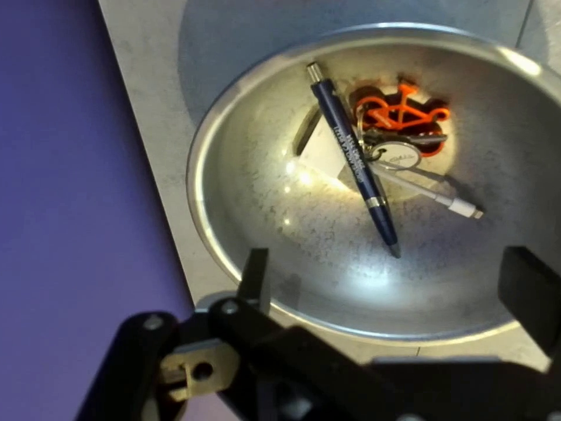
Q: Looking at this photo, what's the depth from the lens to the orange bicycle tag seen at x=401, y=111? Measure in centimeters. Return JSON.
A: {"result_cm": 23.0}
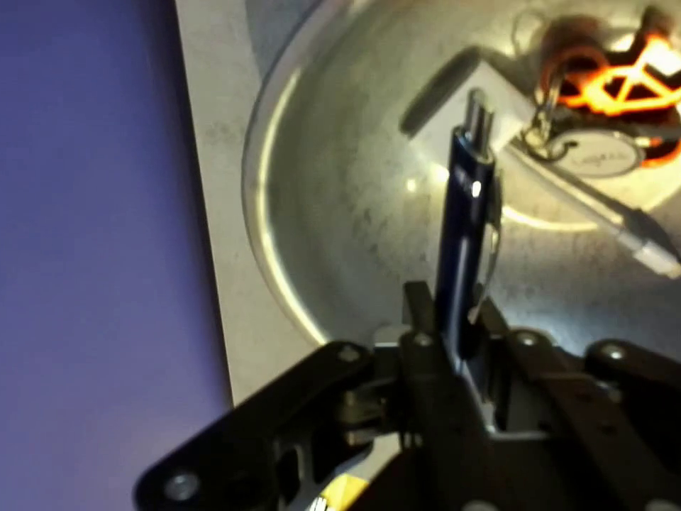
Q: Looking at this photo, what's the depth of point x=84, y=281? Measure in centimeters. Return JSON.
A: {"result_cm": 23.8}
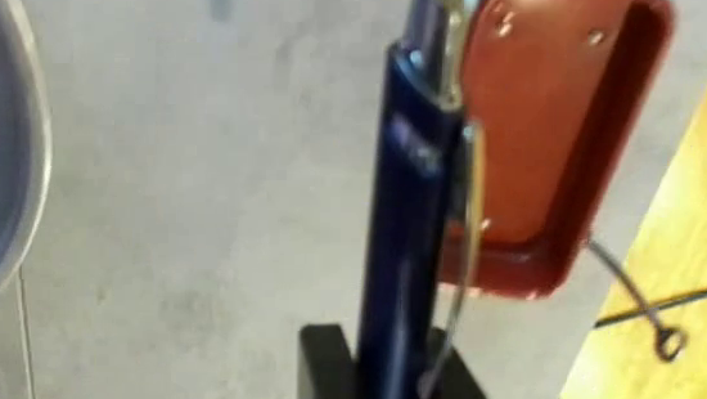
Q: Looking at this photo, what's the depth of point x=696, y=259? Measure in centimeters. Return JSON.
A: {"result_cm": 142.2}
